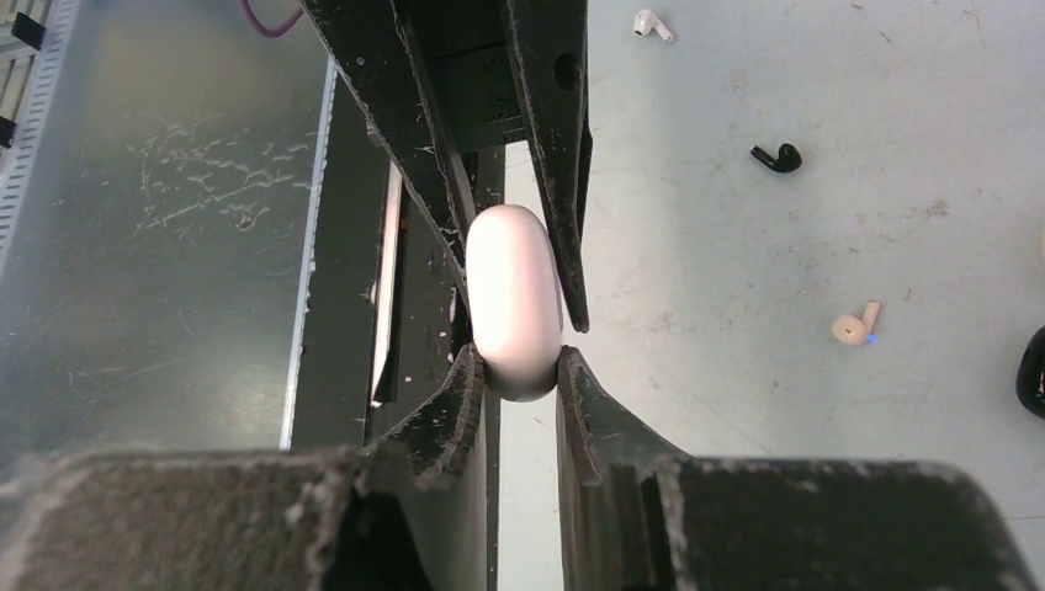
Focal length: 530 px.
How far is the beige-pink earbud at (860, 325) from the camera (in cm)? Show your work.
Physical size ~ 2.7 cm
Edges: (836, 337), (877, 317)
Apparent size = sqrt((877 - 836)**2 + (337 - 317)**2) = 46 px
Distance = focal length * physical size / apparent size = 530 * 2.7 / 46 = 31.1 cm
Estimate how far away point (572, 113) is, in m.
0.143
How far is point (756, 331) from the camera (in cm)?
31.6
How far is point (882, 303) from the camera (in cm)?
30.2
